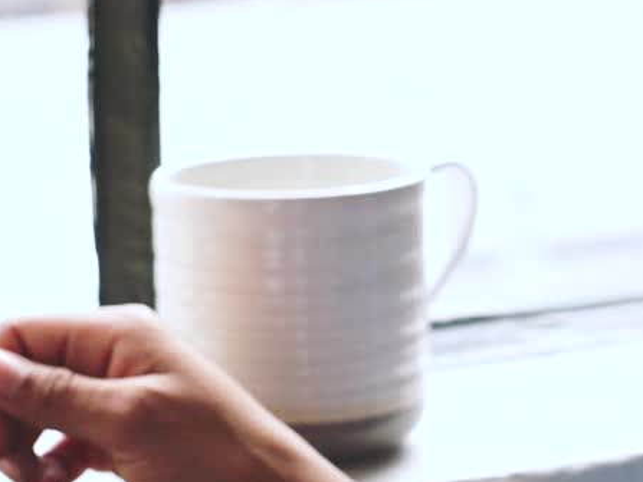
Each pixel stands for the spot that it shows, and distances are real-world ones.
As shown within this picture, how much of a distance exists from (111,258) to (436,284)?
19 cm

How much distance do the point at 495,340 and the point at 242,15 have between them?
260mm

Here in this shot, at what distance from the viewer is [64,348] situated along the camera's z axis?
903 mm

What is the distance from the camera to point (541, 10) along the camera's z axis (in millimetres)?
1212

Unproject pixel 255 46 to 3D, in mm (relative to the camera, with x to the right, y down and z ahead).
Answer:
(-39, -116, 1124)

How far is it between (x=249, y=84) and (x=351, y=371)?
0.26 m

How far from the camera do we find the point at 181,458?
0.86m

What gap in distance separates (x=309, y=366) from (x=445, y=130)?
0.33 m

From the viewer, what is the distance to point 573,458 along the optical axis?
0.99m

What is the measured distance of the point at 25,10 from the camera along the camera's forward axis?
1.07m

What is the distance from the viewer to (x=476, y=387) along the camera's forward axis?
111cm

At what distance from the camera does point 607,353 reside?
3.81 ft

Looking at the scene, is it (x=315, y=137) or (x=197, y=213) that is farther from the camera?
(x=315, y=137)

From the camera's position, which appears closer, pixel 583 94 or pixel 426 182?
pixel 426 182

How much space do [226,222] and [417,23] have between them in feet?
1.03

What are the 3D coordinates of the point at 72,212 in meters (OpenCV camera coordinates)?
(-0.14, -0.02, 1.11)

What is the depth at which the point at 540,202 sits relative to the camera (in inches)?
48.0

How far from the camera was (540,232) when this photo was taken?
1216 mm

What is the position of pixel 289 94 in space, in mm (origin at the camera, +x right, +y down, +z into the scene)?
(-20, -92, 1177)

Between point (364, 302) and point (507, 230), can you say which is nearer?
point (364, 302)

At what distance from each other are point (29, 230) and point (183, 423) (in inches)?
11.4
